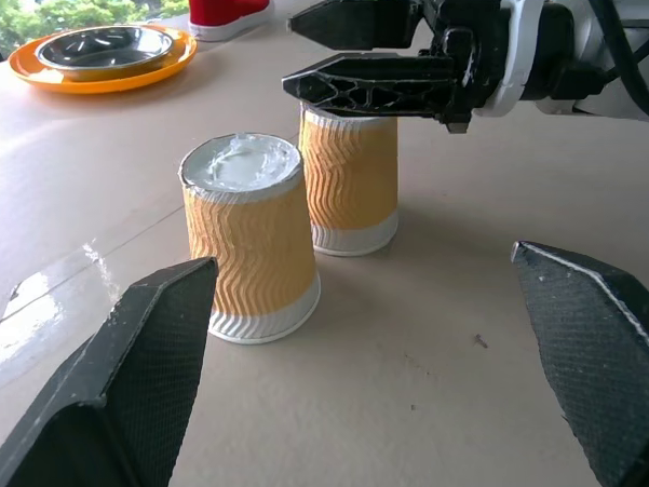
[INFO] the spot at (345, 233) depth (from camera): 26 cm.
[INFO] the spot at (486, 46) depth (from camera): 18 cm.
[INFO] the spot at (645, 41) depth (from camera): 18 cm.
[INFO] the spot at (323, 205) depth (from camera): 25 cm.
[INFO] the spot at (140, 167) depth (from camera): 34 cm.
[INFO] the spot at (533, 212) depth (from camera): 31 cm.
